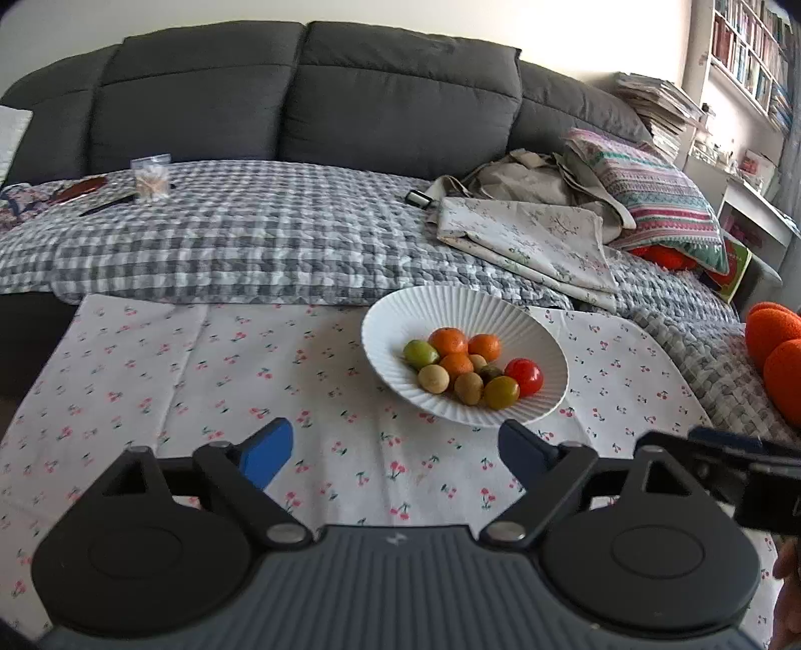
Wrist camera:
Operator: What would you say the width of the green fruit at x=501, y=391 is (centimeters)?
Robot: 3.2 centimeters
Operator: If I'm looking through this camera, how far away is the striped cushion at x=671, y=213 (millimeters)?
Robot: 572 millimeters
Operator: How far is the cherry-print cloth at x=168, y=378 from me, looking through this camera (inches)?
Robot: 12.4 inches
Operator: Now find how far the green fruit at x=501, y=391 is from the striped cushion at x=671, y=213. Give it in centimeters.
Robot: 61.5 centimeters
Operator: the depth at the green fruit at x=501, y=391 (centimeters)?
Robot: 30.7 centimeters
